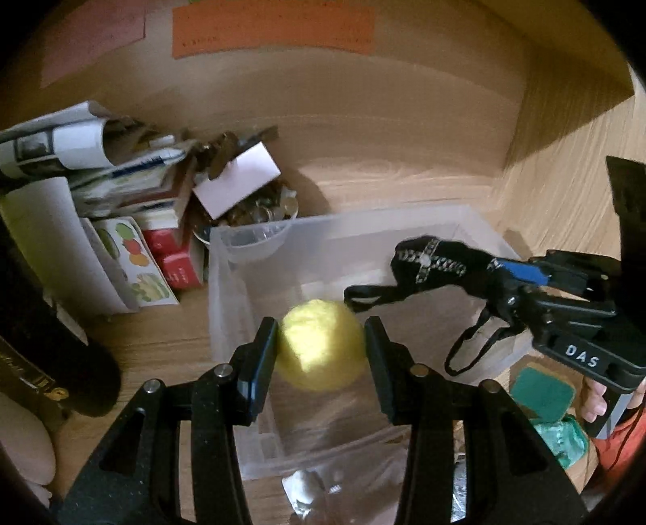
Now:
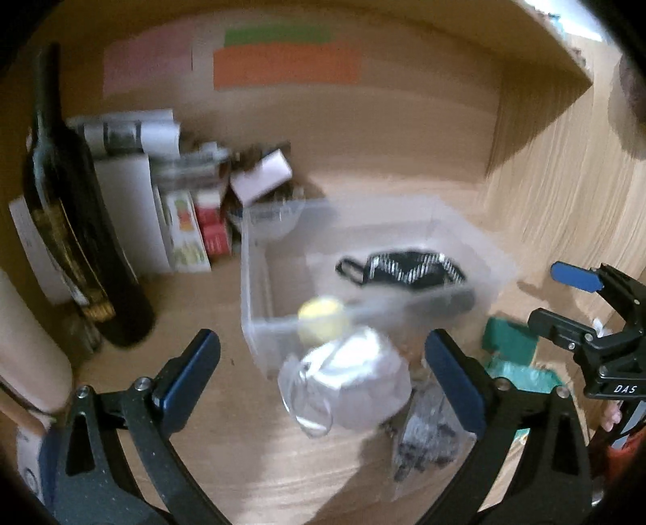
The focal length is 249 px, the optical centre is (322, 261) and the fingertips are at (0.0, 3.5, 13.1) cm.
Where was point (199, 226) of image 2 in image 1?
[154, 256]
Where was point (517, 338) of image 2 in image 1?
[554, 392]
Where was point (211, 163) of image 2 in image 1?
[158, 168]
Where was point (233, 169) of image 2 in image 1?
[198, 169]
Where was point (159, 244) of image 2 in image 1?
[105, 282]
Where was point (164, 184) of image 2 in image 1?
[95, 207]
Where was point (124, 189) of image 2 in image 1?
[45, 217]
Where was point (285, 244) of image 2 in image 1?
[272, 268]
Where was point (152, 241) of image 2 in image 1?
[96, 279]
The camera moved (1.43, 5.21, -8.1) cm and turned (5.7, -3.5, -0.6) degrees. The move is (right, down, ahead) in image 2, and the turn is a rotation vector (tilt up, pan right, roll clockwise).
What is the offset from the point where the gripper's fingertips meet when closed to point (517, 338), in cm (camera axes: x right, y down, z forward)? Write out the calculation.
Same point in image 1: (554, 392)
Lens distortion: too large to triangulate
Depth by eye ≈ 17.1 cm
Right of the camera ≈ 18.3 cm
Down from the camera ≈ 7.2 cm
Offset = (right, down, depth) - fingertips = (18.3, 7.2, 17.1) - (0.0, 3.5, 13.1) = (18.3, 3.7, 4.0) cm
Between the fingers? no
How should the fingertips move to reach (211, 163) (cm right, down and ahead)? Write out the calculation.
Same point in image 1: (158, 168)
Lens distortion: large, but it has little effect on this depth
Corrected for the turn = (158, 168) rotated by (-5.7, 3.5, 0.6) degrees = (184, 197)
Parallax in y = 197 - 163 = 34 px
Pixels from centre = 197 - 261 = -64 px
Depth = (focal length · move down - pixels from centre · move ahead) / parallax = (249 · 5.21 - (-64) · (-8.1)) / 34 = (1297.29 - 518.4) / 34 = 778.89 / 34 = 22.9 cm
Right of the camera ≈ -11.6 cm
Down from the camera ≈ -10.3 cm
Offset = (right, down, depth) - fingertips = (-11.6, -10.3, 22.9) - (0.0, 3.5, 13.1) = (-11.6, -13.8, 9.8) cm
Between the fingers? no
